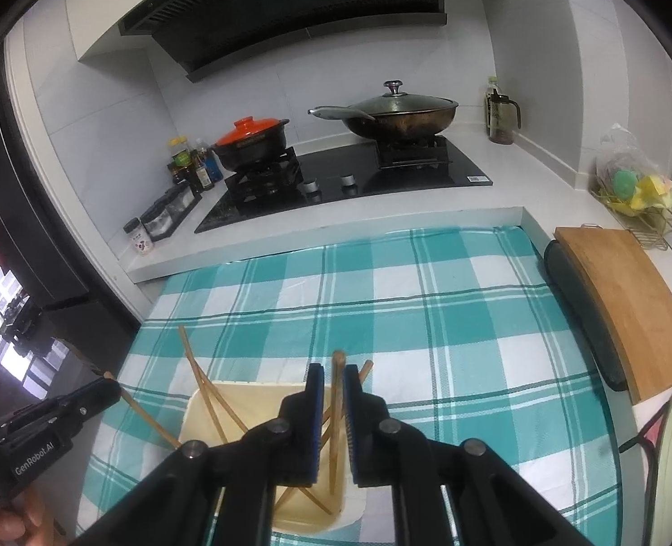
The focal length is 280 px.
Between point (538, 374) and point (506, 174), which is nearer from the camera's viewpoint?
point (538, 374)

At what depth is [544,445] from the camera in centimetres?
20.5

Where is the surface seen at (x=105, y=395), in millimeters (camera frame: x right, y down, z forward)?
(-155, 78, 123)

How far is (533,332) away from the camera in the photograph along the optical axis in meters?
0.320

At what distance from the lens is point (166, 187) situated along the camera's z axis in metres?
0.858

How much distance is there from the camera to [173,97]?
2.653 feet

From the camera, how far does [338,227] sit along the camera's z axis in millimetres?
537

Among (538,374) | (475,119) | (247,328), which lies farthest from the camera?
(475,119)

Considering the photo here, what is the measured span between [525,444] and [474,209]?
0.417 m

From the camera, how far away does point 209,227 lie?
26.38 inches

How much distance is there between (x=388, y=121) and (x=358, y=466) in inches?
25.05

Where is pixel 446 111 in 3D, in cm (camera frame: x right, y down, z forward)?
(26.5, -39.3, 54.8)

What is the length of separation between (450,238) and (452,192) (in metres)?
0.113

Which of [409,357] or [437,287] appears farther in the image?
[437,287]

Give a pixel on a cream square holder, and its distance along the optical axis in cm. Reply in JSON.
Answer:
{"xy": [198, 414], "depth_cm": 22.3}

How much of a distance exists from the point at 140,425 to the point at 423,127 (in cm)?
84.2

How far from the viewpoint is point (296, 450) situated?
0.070 meters

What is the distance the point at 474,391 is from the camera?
28.8 centimetres

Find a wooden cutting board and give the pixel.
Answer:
(623,302)
